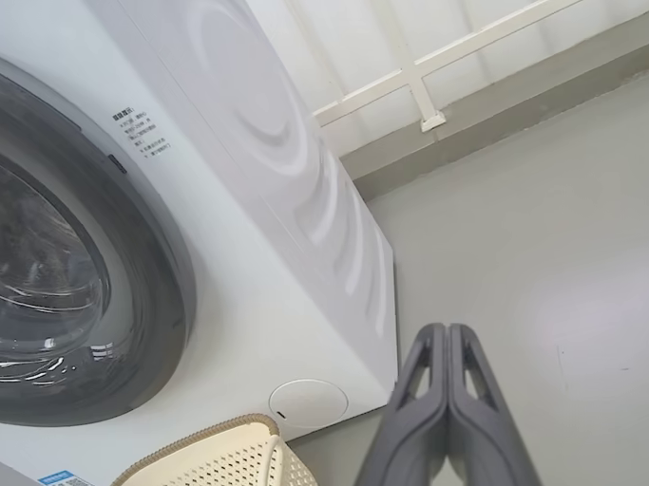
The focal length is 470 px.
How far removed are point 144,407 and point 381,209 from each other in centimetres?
74.2

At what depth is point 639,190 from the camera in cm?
71.3

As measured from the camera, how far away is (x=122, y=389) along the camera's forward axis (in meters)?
0.591

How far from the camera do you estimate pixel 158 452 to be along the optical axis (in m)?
0.653

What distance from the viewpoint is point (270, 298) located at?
0.549m

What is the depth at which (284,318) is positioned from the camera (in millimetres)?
563

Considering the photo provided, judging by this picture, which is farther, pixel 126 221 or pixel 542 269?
pixel 542 269

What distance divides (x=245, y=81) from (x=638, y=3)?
3.762 feet

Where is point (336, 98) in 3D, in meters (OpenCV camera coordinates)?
(0.035, -0.367, 1.211)

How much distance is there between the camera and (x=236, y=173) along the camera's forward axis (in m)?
0.511

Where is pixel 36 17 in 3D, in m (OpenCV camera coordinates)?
(-0.224, -0.178, 0.421)

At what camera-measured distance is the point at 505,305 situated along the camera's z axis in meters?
0.685

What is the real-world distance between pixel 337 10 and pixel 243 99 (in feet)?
2.177

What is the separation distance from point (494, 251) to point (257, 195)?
479mm

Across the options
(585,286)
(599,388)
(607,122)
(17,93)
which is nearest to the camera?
(17,93)

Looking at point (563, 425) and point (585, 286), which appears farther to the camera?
point (585, 286)

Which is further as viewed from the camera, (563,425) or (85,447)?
(85,447)

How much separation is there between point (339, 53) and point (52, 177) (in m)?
0.868

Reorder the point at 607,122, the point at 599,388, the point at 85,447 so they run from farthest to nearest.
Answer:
1. the point at 607,122
2. the point at 85,447
3. the point at 599,388

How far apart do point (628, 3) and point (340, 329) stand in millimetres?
1221

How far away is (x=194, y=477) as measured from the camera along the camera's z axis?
0.666m

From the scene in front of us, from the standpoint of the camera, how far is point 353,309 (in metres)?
0.640

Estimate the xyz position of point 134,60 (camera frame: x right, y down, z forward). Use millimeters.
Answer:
(-157, -154, 438)
